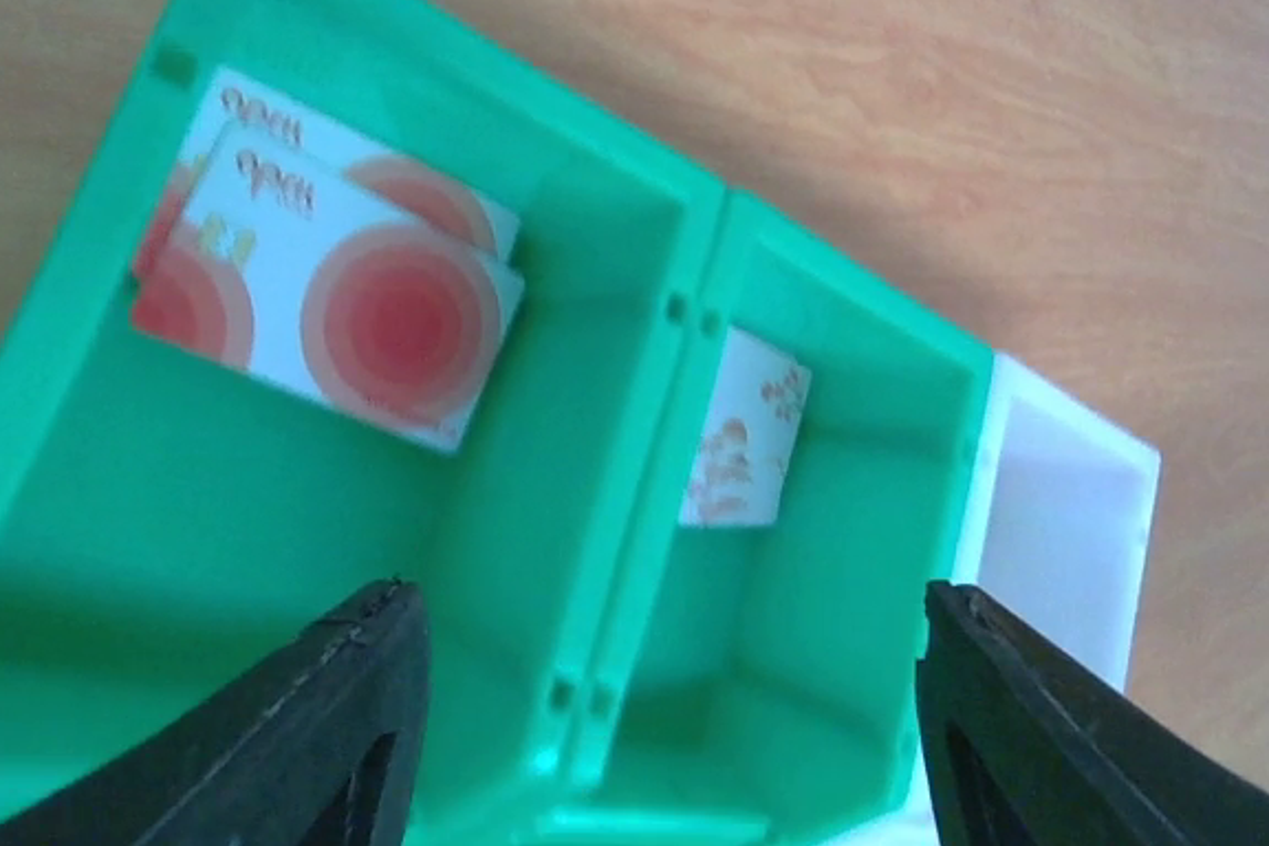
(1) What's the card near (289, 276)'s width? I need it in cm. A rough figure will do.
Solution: About 5 centimeters.
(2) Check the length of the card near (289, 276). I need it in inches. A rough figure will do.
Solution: About 3 inches.
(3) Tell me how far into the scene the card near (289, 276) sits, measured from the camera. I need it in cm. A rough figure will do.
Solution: About 21 centimeters.
